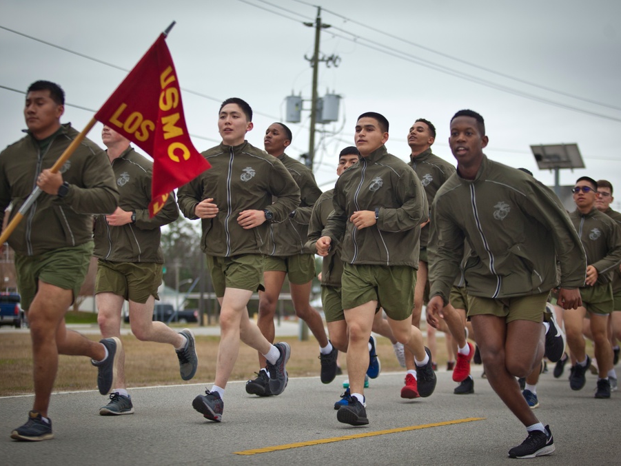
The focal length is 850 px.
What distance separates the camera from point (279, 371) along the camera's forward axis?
28.9ft

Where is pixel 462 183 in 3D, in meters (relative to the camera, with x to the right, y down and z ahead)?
(1.13, -0.37, 6.30)

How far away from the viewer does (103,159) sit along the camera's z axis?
20.7 feet

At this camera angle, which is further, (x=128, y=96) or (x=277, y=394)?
(x=277, y=394)

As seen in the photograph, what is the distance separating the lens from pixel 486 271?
6.24m

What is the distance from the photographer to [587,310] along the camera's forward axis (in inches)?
434

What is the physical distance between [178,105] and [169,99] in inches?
3.1

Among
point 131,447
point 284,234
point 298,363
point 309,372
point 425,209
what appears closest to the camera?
point 131,447

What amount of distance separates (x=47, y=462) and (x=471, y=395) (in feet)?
20.1

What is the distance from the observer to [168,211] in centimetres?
787

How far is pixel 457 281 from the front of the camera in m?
10.3

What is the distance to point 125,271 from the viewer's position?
7.86 m

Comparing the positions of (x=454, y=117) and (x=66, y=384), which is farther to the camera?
(x=66, y=384)

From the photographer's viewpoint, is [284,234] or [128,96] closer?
[128,96]

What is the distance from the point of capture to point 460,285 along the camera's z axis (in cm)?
1037

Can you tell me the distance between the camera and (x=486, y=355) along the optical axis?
604 cm

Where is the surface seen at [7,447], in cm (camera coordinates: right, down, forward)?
(-198, 140, 555)

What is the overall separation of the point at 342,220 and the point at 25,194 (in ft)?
10.2

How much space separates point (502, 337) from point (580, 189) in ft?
17.4

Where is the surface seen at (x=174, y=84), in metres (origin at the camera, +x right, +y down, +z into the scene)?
(-1.08, -1.18, 6.73)

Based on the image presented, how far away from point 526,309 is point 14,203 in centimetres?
379

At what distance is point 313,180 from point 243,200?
2.48 metres

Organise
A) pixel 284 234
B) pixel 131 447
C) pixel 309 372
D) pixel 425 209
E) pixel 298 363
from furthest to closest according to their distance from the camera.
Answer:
pixel 298 363
pixel 309 372
pixel 284 234
pixel 425 209
pixel 131 447
